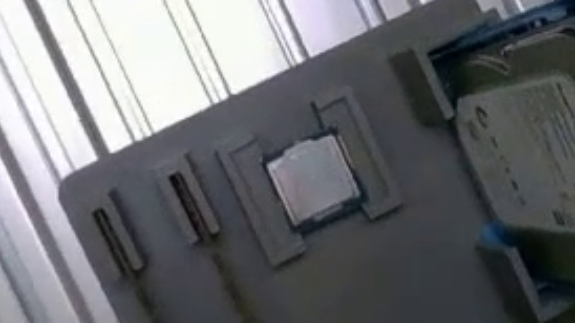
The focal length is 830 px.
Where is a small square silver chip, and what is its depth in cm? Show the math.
Position in the image: (311, 175)
Edges: (297, 143), (331, 215)
Apparent span = √((331 − 297)² + (215 − 143)²) = 80 px
Physical span ≈ 3.5 cm
Depth = focal length × physical span ÷ apparent span = 830 × 3.5 ÷ 80 = 36.3 cm
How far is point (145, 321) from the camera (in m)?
0.369
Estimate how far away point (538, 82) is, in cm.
27.2
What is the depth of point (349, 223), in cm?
37.1
